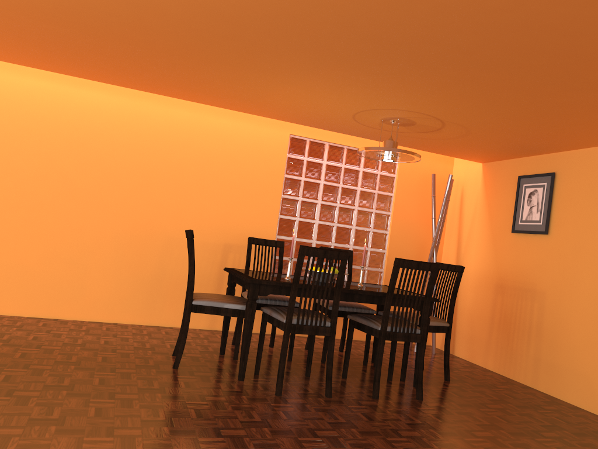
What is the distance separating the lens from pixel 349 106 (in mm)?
3316

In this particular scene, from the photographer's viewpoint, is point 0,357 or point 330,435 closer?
point 330,435

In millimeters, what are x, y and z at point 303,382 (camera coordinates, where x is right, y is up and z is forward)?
(29, -929, 3057)

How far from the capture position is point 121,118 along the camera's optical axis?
400cm

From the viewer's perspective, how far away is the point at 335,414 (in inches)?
100

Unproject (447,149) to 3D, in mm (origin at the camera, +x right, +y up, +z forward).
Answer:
(1205, 608, 4198)

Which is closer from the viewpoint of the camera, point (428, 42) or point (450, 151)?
point (428, 42)

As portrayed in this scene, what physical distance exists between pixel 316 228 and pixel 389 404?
2.00m

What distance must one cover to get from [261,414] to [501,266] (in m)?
2.59

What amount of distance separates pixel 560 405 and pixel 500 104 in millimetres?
1964

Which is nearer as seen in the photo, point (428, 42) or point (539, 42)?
point (539, 42)

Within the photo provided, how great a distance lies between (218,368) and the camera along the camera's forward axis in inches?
123

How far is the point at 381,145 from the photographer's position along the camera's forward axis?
15.5ft

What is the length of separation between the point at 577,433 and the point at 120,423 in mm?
2341

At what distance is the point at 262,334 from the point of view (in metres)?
3.08

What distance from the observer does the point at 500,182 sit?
433 centimetres

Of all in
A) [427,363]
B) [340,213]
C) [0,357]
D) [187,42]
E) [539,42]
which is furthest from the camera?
[340,213]

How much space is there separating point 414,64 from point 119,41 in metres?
1.50

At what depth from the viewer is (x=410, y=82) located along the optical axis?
2.69m

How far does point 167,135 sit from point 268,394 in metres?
2.30

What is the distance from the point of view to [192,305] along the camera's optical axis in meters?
3.01

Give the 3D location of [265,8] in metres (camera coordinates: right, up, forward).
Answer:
(-0.13, 0.85, 2.05)

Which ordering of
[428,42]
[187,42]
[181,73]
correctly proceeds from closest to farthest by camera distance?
[428,42]
[187,42]
[181,73]
